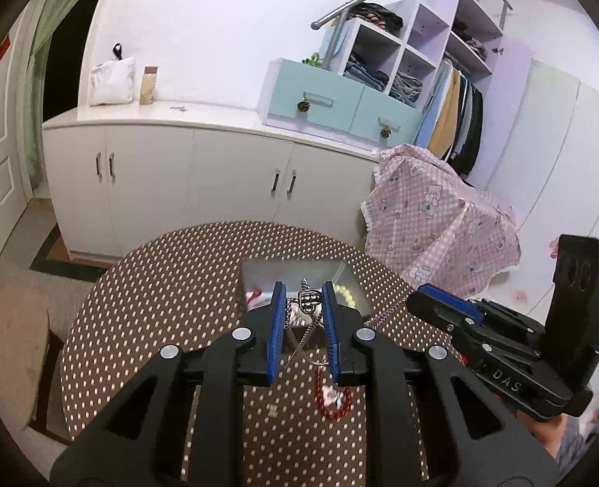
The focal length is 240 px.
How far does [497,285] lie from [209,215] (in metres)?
1.535

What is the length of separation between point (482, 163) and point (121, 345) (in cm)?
162.5

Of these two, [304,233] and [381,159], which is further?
[381,159]

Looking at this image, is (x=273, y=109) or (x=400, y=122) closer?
(x=273, y=109)

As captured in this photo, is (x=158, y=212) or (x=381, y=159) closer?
(x=158, y=212)

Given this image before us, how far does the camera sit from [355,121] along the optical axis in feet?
3.021

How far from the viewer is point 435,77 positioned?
82.1 cm

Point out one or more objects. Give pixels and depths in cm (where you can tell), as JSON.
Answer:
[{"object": "white bag", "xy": [112, 82]}, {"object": "small jar", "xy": [148, 86], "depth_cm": 76.6}, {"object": "long white cabinet", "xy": [194, 185], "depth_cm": 83.7}, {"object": "dotted table", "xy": [156, 300], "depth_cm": 25.5}]

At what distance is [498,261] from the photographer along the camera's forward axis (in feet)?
2.789

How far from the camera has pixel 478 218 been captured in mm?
690

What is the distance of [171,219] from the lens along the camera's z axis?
90.0 cm

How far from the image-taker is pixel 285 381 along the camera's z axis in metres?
0.230

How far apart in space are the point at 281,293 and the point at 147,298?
0.235 m

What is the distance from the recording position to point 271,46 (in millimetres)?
893

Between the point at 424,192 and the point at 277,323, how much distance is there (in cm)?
90.4

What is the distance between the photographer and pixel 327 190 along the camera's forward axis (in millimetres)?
998

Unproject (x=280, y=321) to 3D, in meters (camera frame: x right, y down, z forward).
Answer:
(-0.008, 0.030, 0.089)

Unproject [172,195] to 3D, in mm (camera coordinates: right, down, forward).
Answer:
(-502, -183, 836)
